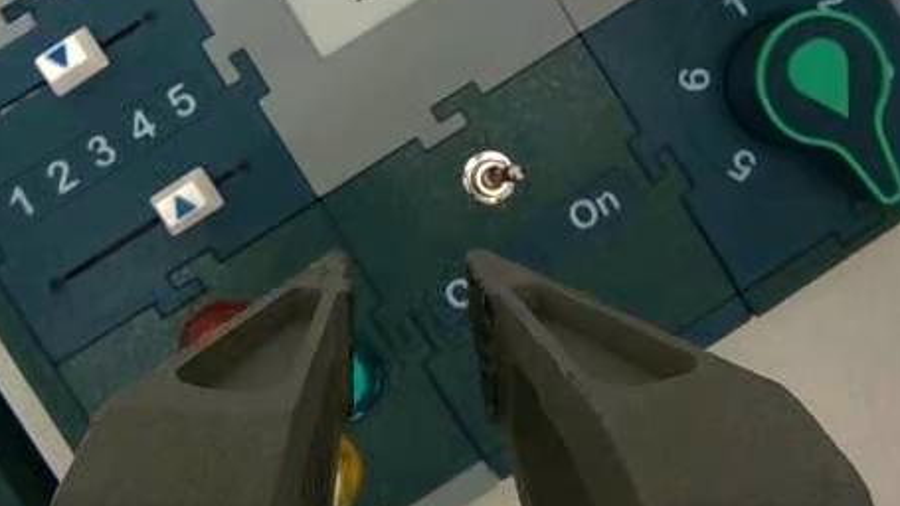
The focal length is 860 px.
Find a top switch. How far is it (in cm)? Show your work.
Position in the image: (76, 60)
Edge pixels: (44, 80), (97, 45)
Size in pixels = √((97 − 44)² + (80 − 45)²) = 64 px
True size ≈ 1.8 cm
Distance = focal length × true size ÷ size in pixels = 860 × 1.8 ÷ 64 = 24.2 cm
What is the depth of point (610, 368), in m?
0.091
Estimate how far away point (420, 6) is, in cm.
27.0
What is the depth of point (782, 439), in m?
0.074
